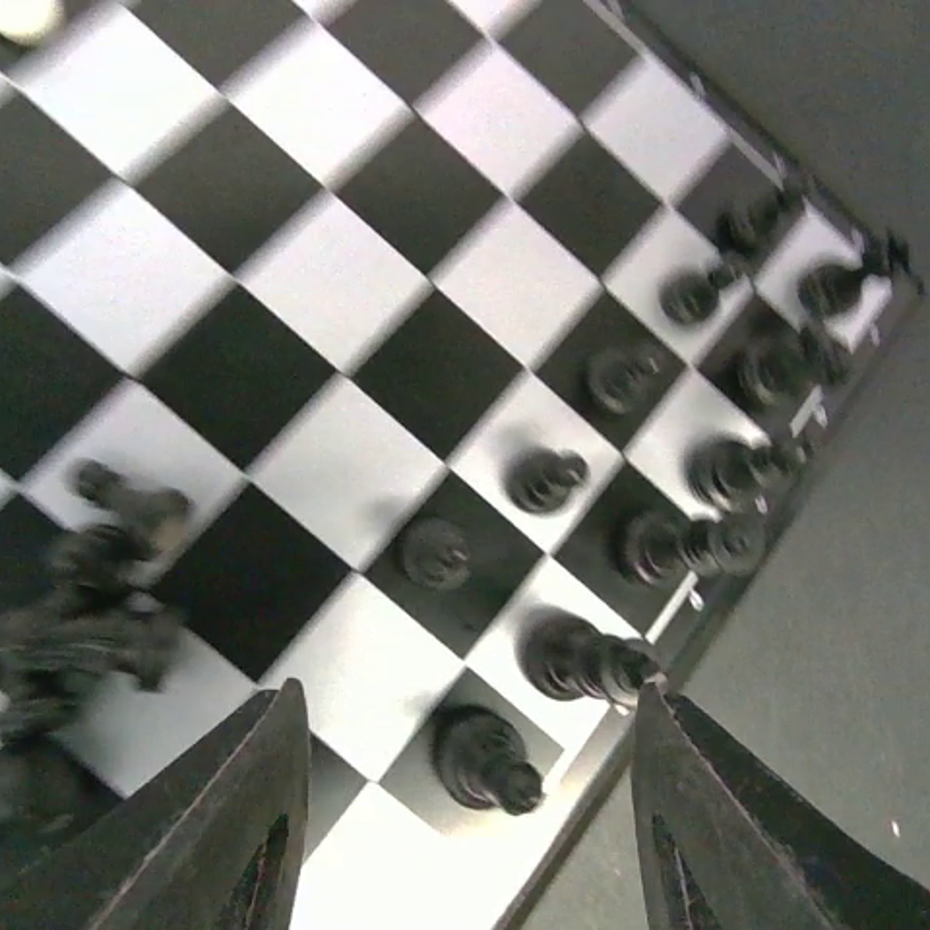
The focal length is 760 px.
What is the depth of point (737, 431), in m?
0.195
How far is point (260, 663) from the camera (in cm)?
15.9
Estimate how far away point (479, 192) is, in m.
0.188
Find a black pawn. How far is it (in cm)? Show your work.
Position in the image: (481, 764)
Opposite edges: (445, 784), (524, 744)
Apparent size = √((524 - 445)² + (784 - 744)²) = 89 px
Physical size ≈ 1.9 cm
Depth = focal length · physical size / apparent size = 760 · 1.9 / 89 = 16.2 cm
